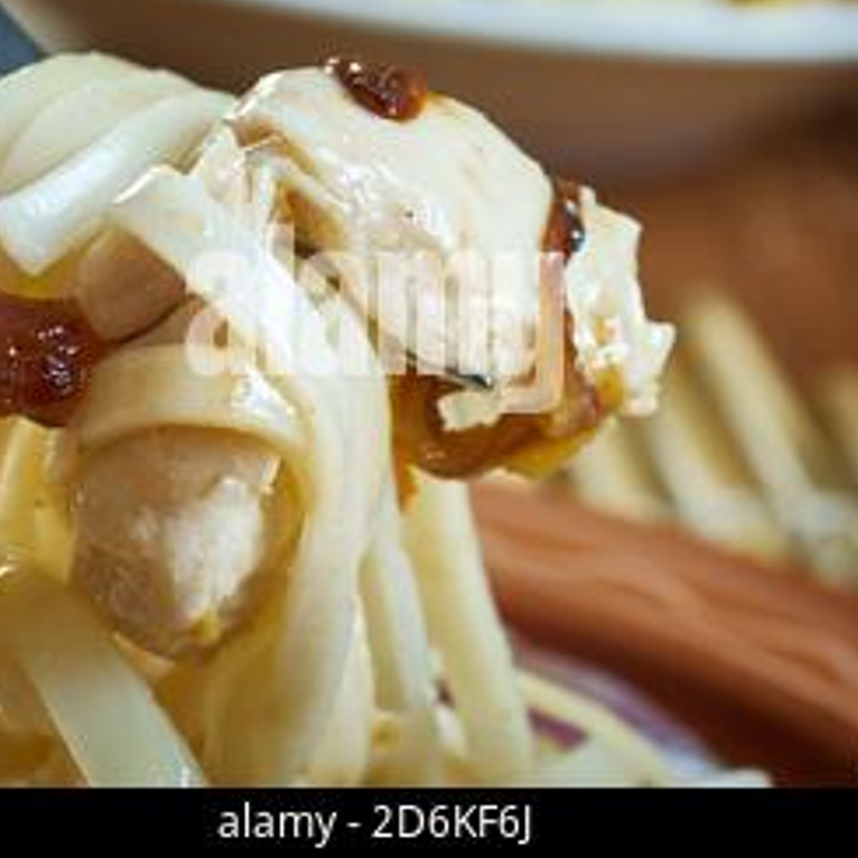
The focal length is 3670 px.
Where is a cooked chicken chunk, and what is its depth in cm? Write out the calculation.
Pixel: (173, 534)
Edges: (141, 646), (204, 429)
Span in the image = √((204 - 141)² + (646 - 429)²) = 226 px
Actual span ≈ 2.0 cm
Distance = focal length · actual span / span in the image = 3670 · 2.0 / 226 = 32.5 cm
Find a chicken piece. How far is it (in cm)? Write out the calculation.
Pixel: (450, 236)
Edges: (250, 92), (653, 386)
Span in the image = √((653 - 250)² + (386 - 92)²) = 499 px
Actual span ≈ 4.3 cm
Distance = focal length · actual span / span in the image = 3670 · 4.3 / 499 = 31.6 cm
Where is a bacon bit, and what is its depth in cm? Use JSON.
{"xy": [19, 355], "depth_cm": 31.8}
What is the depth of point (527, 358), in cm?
32.2
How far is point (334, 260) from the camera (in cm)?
31.8
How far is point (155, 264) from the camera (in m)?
0.315
